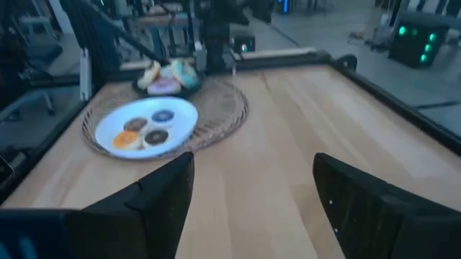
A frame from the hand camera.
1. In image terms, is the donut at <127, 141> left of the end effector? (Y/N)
Y
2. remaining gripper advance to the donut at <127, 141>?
0.279 meters
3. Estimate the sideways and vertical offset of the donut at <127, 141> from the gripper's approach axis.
left 0.192 meters, down 0.108 meters
